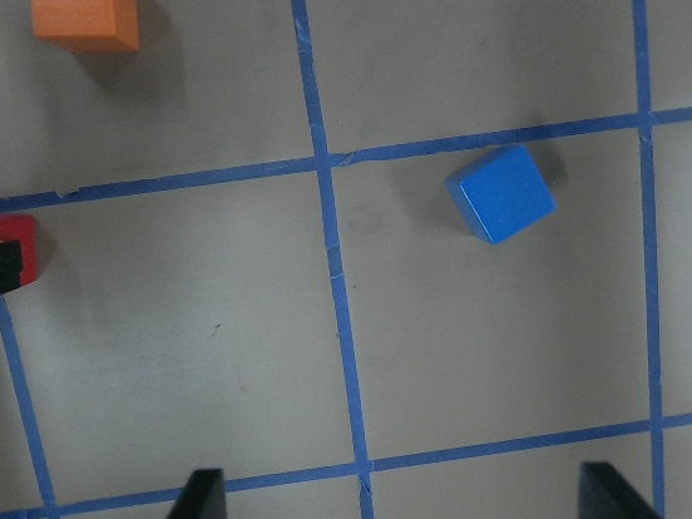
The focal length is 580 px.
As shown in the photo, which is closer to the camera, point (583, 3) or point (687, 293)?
point (583, 3)

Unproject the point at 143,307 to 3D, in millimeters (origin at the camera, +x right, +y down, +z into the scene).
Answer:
(-149, 36, 432)

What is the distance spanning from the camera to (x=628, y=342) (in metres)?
0.45

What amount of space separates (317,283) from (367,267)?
1.54 inches

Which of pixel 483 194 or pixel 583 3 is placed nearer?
pixel 483 194

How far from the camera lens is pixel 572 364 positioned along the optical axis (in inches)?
17.69

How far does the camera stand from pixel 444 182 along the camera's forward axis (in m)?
0.42

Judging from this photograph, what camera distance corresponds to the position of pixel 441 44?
40.9 cm

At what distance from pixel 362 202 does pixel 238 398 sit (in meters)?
0.18

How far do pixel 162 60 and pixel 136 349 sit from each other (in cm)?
20.8

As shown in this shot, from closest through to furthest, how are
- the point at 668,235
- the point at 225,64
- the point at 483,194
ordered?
the point at 483,194, the point at 225,64, the point at 668,235

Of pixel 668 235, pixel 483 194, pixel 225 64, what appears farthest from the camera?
pixel 668 235

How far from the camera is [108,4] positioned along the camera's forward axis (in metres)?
0.35

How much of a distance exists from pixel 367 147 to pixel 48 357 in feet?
0.93

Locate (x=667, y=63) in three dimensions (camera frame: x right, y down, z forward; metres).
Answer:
(0.231, -0.141, 0.416)

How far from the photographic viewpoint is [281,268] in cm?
43.0

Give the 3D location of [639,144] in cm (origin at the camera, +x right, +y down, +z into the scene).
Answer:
(21.5, -8.4, 42.4)

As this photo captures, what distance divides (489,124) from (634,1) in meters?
0.13

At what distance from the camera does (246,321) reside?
0.44 metres

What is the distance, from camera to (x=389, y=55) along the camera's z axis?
1.344 ft

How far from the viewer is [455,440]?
0.46 metres

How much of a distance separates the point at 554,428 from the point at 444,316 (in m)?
0.13

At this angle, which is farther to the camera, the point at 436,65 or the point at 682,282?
the point at 682,282
